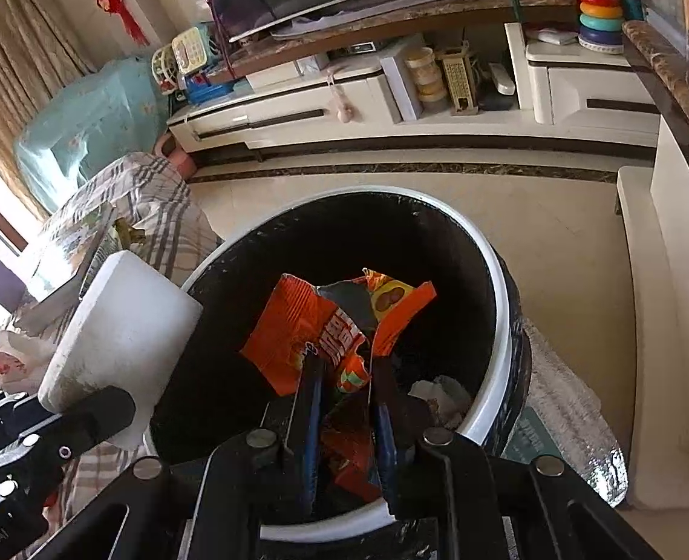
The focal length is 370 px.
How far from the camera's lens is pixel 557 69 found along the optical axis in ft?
2.198

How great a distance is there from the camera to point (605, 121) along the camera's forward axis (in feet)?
2.300

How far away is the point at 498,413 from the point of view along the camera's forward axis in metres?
0.126

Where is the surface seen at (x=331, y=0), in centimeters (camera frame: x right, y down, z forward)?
(-4.1, -88.4, 94.1)

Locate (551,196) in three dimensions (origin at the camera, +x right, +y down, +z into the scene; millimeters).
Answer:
(486, -192, 760)

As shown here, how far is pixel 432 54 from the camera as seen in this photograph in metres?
0.859

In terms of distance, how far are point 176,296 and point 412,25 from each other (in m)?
0.929

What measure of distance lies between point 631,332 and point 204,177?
63.28 inches

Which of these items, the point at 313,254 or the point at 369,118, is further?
the point at 369,118

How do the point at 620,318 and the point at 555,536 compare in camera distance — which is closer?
the point at 555,536

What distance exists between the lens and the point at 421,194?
19.6 centimetres

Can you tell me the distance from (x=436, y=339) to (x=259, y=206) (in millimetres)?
1061

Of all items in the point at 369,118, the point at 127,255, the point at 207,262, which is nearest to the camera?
the point at 127,255

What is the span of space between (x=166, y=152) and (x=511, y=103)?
1430 millimetres

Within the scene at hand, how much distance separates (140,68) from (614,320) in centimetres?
191.7

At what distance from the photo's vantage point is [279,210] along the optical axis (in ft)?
0.802

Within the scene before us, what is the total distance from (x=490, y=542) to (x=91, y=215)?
0.568 m

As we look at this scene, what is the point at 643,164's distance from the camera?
708 millimetres

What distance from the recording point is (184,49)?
1197 mm

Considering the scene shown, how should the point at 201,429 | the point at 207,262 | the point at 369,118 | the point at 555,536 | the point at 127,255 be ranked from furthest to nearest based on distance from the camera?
the point at 369,118, the point at 207,262, the point at 201,429, the point at 127,255, the point at 555,536

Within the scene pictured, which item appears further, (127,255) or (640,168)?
(640,168)

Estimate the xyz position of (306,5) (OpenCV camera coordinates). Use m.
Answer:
(-0.125, -0.906, 0.986)

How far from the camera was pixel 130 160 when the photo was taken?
576mm
